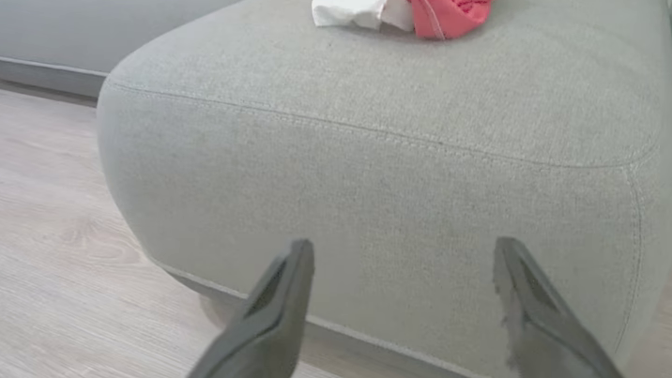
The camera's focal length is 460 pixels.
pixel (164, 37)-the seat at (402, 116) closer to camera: the seat at (402, 116)
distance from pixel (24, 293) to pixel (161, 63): 19.4 in
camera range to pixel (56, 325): 26.9 in
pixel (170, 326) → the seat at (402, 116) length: 18.8 in
